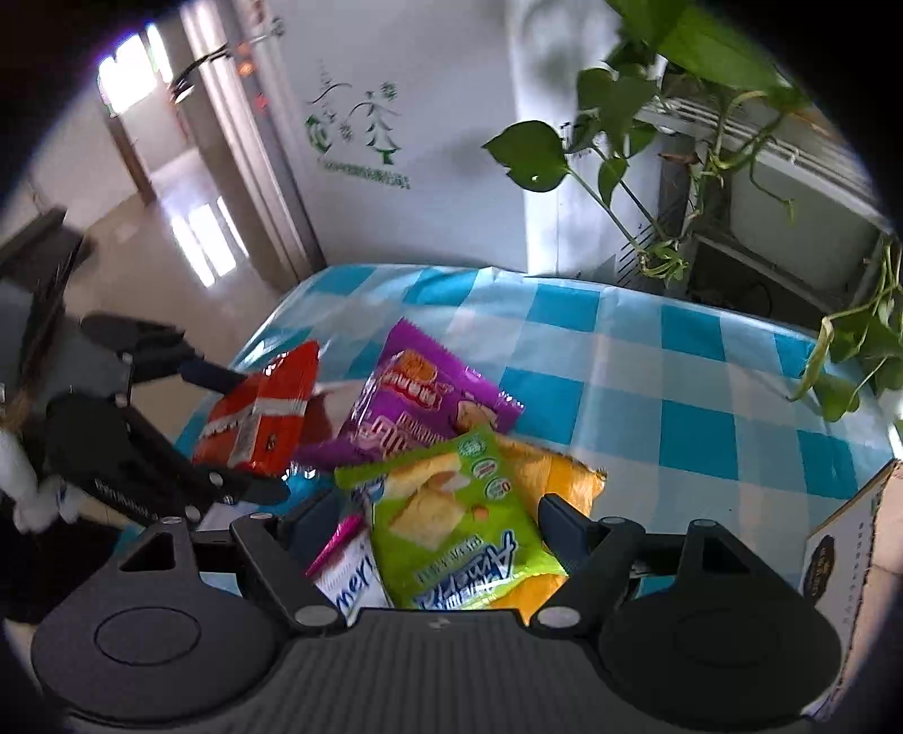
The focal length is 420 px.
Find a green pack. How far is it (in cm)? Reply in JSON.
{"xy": [456, 538], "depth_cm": 14.0}
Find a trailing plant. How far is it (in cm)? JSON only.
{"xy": [625, 90], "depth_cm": 19.7}
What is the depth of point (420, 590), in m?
0.131
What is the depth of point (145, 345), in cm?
21.0
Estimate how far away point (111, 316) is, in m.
0.199
